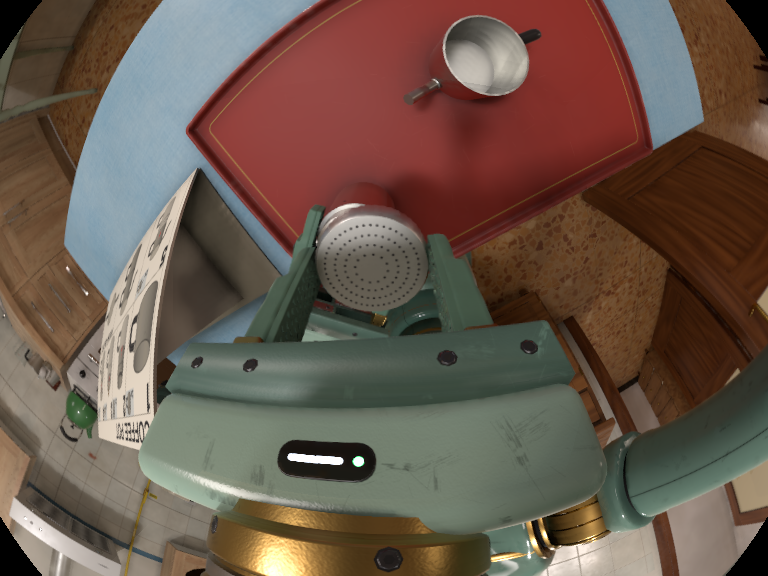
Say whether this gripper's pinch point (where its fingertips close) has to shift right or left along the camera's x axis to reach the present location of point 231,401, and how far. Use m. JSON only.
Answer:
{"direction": "left", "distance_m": 0.032}

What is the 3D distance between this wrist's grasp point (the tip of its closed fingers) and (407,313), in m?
0.532

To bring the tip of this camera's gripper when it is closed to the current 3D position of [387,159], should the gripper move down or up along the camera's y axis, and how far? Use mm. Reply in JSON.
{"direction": "up", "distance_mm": 112}

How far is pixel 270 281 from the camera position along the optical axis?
1.138 feet

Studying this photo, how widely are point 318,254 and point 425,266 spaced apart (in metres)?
0.056

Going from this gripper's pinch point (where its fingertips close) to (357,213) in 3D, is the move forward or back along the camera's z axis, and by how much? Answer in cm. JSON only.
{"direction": "back", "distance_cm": 2.7}

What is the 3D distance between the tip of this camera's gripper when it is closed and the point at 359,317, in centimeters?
12.0

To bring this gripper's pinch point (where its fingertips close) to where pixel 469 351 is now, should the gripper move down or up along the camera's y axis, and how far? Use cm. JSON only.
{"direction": "down", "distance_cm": 3.3}

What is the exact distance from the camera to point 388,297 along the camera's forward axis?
0.152m

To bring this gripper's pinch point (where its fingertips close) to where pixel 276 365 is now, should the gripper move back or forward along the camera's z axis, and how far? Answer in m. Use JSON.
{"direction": "back", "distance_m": 0.089}

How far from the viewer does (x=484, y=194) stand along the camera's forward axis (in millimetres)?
271

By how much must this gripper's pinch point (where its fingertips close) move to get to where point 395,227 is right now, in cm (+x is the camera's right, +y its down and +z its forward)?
(1.2, -1.1, -2.4)

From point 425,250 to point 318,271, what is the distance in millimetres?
58

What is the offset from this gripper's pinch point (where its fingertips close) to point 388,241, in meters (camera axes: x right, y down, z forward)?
(0.009, -0.005, -0.020)

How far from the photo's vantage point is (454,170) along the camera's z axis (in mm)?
257

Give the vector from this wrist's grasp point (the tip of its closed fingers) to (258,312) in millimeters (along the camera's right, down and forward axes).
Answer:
(-46, 29, -48)

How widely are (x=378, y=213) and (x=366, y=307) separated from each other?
57 millimetres

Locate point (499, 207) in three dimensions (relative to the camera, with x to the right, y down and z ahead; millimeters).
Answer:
(132, -92, 279)

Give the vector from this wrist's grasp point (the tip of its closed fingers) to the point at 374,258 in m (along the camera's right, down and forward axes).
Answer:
(0.002, 0.003, -0.014)

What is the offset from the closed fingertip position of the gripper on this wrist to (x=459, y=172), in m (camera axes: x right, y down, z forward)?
(0.086, -0.103, 0.107)
